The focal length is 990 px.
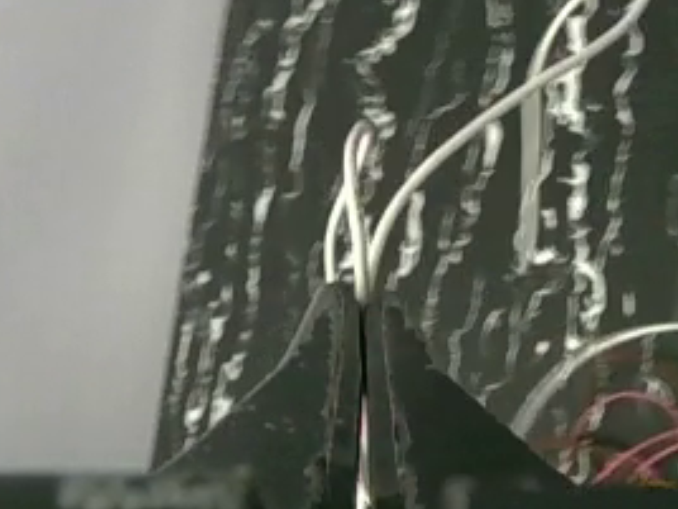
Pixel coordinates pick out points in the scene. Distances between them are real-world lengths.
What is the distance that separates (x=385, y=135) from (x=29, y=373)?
0.41 m

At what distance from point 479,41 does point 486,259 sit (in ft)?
0.43

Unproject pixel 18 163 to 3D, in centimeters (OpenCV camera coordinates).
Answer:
(-26.4, -7.6, 82.4)

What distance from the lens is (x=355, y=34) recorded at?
68.2 cm

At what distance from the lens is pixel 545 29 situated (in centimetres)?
53.8

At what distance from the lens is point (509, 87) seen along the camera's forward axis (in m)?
0.56

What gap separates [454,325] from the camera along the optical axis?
1.894ft

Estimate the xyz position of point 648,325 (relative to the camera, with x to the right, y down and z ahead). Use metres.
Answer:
(0.147, 0.033, 0.469)

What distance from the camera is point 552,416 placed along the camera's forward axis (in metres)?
0.51

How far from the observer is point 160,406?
85.8 centimetres

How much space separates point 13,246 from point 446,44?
426 millimetres

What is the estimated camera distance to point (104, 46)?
847 millimetres

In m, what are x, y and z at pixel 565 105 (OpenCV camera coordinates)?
(0.121, -0.080, 0.522)

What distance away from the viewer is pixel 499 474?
0.264 feet

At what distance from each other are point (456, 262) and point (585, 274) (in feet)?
0.32

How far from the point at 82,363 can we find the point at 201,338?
0.462 feet

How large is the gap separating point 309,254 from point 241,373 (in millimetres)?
130

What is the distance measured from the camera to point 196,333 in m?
0.82
